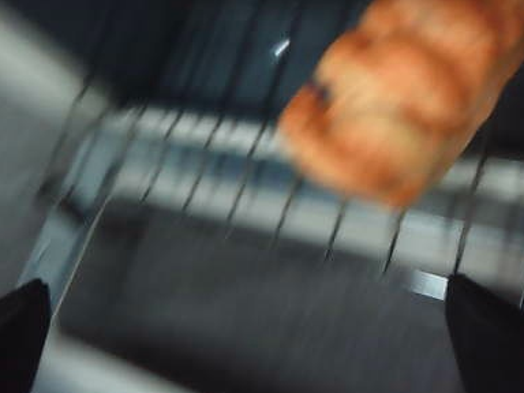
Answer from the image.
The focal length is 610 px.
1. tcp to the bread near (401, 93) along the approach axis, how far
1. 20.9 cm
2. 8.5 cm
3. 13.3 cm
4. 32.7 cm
2
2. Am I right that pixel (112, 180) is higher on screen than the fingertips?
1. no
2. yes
2
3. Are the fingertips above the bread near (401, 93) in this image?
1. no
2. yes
1
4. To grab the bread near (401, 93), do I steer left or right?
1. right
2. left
1
